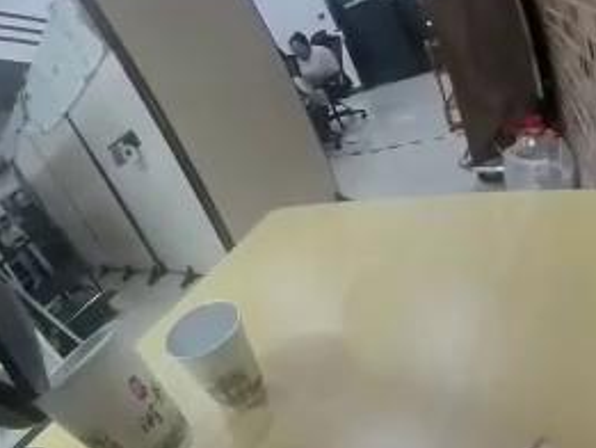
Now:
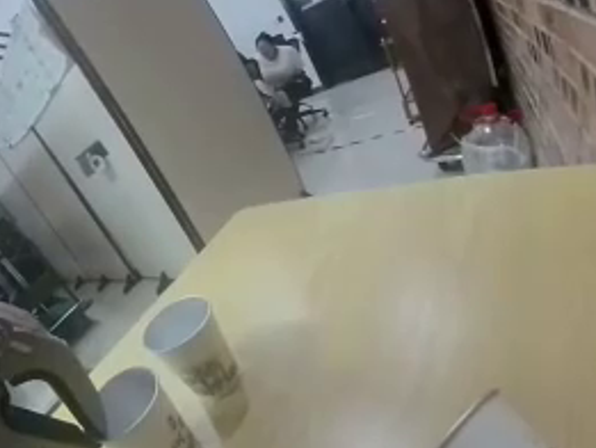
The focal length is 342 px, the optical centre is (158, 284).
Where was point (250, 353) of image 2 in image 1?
[277, 364]
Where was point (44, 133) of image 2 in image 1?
[77, 120]
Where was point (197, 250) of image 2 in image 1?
[227, 248]
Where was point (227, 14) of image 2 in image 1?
[267, 8]
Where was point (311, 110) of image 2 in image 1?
[349, 111]
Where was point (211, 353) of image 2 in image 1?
[236, 363]
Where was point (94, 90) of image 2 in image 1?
[130, 79]
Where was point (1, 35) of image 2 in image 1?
[38, 20]
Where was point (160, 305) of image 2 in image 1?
[186, 306]
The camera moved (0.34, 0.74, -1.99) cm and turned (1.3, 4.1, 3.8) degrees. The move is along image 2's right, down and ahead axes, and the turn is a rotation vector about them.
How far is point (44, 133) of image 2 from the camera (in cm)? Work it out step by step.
Match in image 1: (77, 120)
Lens distortion: too large to triangulate
Depth ≈ 208.7 cm
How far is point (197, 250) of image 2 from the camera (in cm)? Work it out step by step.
Match in image 1: (227, 248)
Lens distortion: small
Corrected for the turn = (227, 248) rotated by (-1.3, -4.1, -3.8) degrees = (200, 253)
Parallax in x = 200 − 197 = 3 px, too small to triangulate
Depth ≈ 191.1 cm
